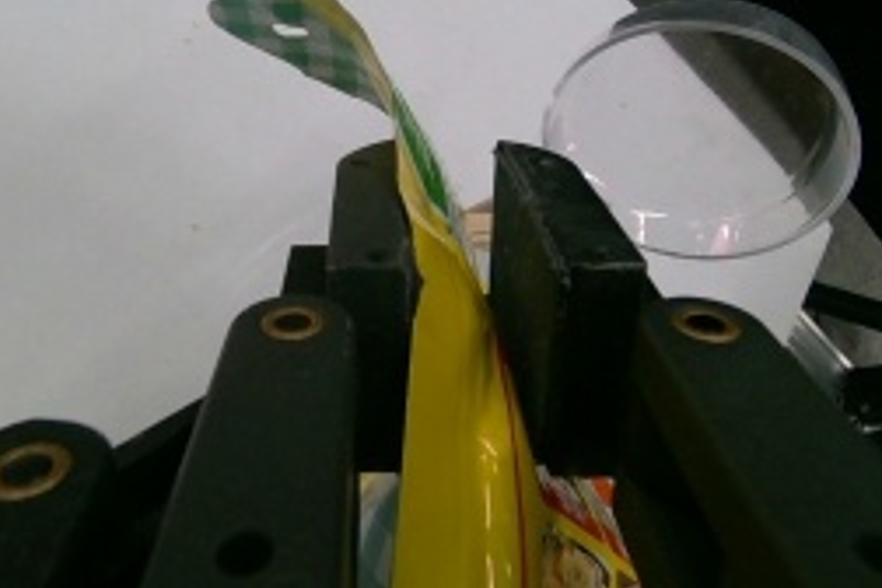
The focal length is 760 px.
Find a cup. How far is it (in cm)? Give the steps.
Position in the image: (701, 120)
Edges: (557, 85), (839, 202)
Size in the image = √((839 - 557)² + (202 - 85)²) = 305 px
Actual size ≈ 7.8 cm
Distance = focal length · actual size / size in the image = 760 · 7.8 / 305 = 19.4 cm
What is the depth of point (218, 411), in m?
0.063
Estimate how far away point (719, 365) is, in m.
0.069
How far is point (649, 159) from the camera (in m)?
0.223
